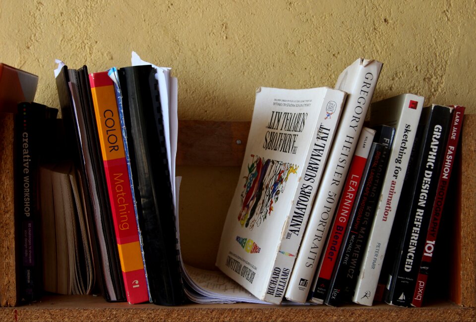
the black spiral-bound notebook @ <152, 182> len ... 11 inches
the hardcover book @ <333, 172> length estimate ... 12 inches
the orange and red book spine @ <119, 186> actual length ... 11 inches
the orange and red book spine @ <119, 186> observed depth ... 27 inches
